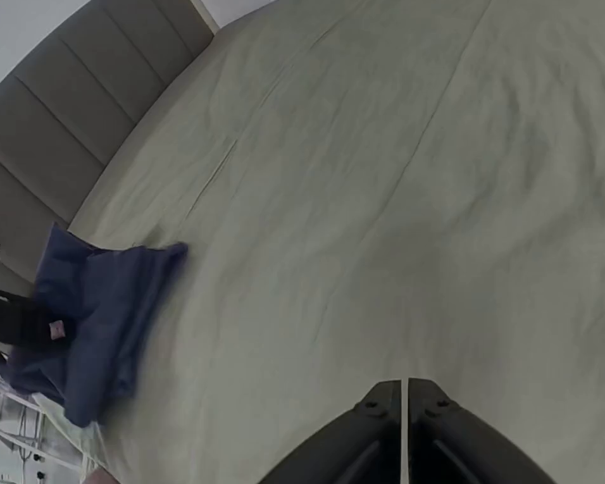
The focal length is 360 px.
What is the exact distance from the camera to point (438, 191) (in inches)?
9.62

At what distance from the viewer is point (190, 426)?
0.834 ft

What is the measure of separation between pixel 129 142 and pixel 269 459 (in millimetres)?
821

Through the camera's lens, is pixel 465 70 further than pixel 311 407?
Yes

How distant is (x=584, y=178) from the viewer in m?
0.183

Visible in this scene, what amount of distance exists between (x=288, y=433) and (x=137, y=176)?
0.547 meters

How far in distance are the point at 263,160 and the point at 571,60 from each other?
336 millimetres

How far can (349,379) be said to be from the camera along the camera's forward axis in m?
0.208

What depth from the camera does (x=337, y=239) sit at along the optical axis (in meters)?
0.272

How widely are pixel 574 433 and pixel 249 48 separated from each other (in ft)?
2.738

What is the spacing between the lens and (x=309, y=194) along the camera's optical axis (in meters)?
0.319

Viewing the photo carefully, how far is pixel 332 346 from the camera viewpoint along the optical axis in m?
0.226

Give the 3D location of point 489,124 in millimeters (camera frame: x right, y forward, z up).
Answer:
(147, 252, 97)

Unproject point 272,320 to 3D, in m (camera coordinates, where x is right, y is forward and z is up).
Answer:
(-0.024, 0.265, -0.057)

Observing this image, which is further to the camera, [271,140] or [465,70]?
[271,140]

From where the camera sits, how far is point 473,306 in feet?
0.615

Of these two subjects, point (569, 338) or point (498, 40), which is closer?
point (569, 338)

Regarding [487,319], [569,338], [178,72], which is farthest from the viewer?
[178,72]

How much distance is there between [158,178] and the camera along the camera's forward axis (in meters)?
0.544

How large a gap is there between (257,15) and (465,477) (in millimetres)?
1153

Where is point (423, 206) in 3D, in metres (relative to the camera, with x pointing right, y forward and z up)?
(0.086, 0.245, 0.026)

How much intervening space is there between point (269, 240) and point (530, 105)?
0.251 meters

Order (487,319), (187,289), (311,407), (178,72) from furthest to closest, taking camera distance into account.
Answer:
(178,72) > (187,289) > (311,407) > (487,319)
